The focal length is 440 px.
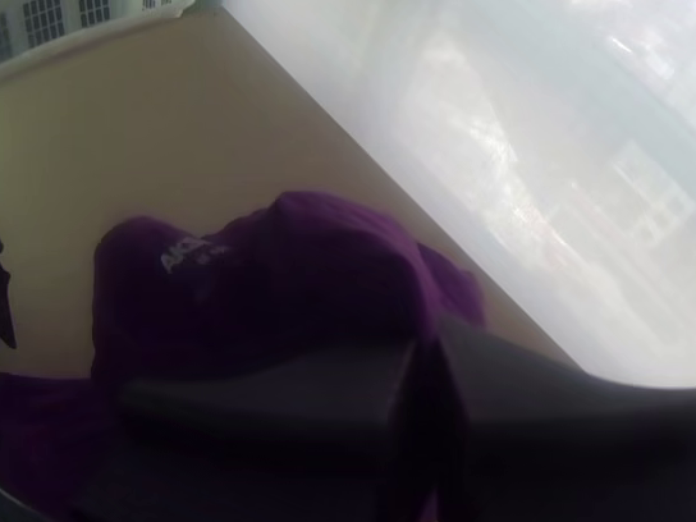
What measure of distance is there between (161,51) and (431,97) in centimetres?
47.3

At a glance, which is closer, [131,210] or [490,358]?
[490,358]

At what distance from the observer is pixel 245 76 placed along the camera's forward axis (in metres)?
0.599

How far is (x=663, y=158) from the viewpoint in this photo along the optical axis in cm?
45.7

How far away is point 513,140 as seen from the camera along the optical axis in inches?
25.15

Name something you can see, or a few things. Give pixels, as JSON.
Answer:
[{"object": "t-shirt", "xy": [294, 280]}]

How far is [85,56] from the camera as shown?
21.86 inches

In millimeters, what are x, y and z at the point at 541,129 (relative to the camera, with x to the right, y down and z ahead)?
(287, -195, 591)

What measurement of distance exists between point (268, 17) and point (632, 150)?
92.2cm

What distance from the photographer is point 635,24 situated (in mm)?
402

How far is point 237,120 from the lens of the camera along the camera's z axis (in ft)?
1.798

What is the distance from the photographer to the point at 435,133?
2.497ft

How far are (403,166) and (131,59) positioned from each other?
556 mm

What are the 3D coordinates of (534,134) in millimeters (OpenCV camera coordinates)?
(280, -190, 605)

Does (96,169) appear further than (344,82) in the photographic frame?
No

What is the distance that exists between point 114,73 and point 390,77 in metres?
0.503

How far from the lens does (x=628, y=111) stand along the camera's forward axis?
0.469m

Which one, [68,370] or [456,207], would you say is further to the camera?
[456,207]
